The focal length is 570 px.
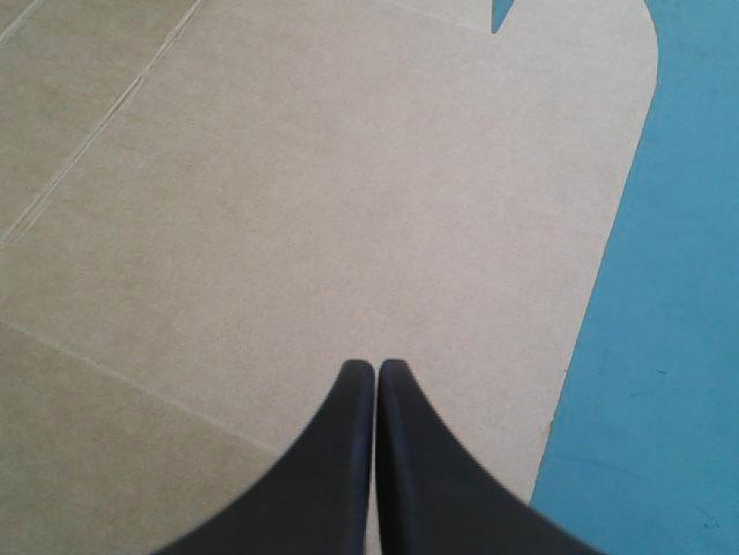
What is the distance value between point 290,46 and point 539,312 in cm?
21.6

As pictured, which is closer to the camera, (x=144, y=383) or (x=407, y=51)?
(x=144, y=383)

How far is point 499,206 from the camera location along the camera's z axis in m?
0.305

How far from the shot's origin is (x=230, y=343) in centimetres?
27.0

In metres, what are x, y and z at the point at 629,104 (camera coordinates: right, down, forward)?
(0.153, -0.085, 0.336)

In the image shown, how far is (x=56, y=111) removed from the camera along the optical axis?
32.5 centimetres

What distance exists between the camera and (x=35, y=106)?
1.069ft

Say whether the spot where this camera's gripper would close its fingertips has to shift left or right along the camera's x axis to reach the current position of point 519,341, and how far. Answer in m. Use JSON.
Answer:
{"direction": "right", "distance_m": 0.071}

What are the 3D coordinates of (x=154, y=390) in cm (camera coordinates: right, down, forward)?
(-9.7, 6.3, 26.0)

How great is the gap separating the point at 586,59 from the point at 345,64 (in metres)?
0.146

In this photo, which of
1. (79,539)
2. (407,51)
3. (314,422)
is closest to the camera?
(314,422)

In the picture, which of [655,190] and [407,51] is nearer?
[655,190]

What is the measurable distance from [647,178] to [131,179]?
0.280m

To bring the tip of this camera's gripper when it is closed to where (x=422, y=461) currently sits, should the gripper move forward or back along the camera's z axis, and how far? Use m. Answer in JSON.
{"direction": "back", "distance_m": 0.042}

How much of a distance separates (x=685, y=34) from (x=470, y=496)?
1.253 ft

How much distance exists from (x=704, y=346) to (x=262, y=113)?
259 millimetres

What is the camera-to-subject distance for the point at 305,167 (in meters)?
0.314

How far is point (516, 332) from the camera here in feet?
0.904

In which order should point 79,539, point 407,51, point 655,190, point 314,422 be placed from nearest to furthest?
point 314,422 < point 79,539 < point 655,190 < point 407,51

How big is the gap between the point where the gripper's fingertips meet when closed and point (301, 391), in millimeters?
146

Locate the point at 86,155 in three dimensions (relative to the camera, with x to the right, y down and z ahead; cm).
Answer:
(-15.3, -5.2, 31.3)

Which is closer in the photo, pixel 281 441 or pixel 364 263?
pixel 281 441

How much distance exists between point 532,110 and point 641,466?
0.641 ft

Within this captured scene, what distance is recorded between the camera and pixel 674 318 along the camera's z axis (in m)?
0.280

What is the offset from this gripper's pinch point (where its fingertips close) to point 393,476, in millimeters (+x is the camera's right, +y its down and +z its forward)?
(2, 0, -42)

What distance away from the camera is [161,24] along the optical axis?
0.356 meters

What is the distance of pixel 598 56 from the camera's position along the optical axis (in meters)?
0.352
